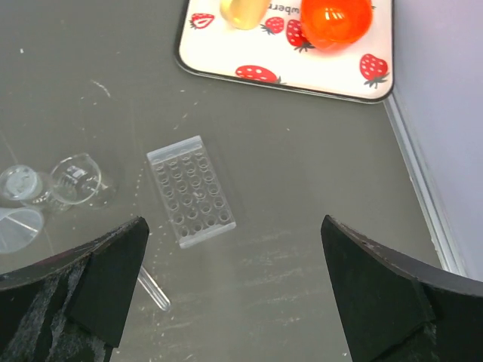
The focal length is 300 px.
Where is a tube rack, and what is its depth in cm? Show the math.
Location: (190, 191)
Edges: (172, 144), (209, 237)
Size in the image = √((209 - 172)² + (237 - 144)²) = 100 px
Physical size ≈ 13.9 cm
Distance = focal length × physical size / size in the image = 300 × 13.9 / 100 = 41.7 cm
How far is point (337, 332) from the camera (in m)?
0.391
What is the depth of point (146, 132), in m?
0.434
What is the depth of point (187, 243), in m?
0.395
